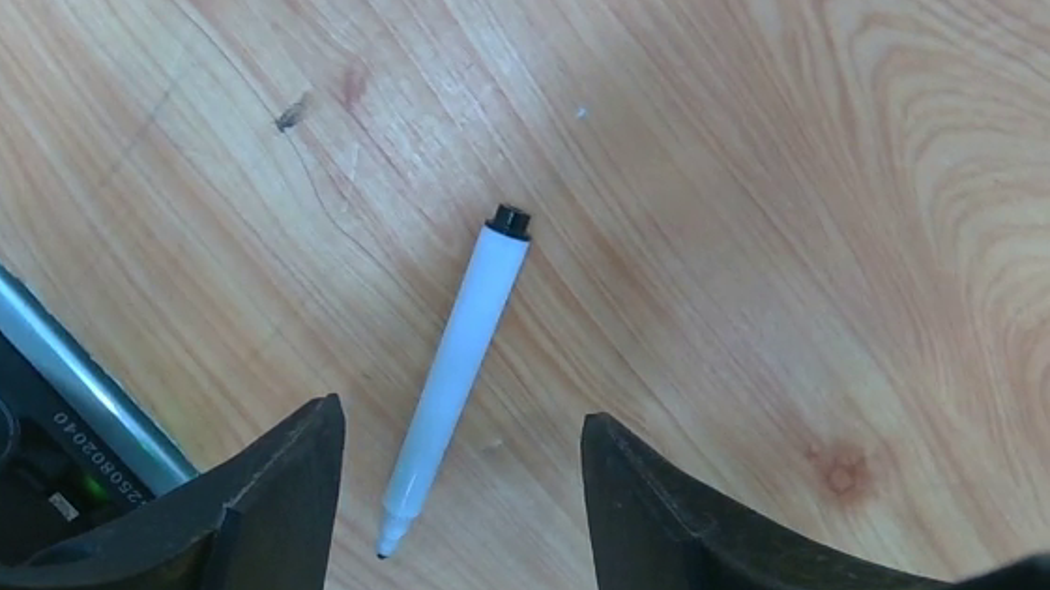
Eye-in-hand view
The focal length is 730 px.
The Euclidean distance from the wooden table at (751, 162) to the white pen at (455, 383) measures 2.9 in.
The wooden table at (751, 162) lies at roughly 5.6 in from the camera.
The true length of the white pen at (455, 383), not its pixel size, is 3.3 in.
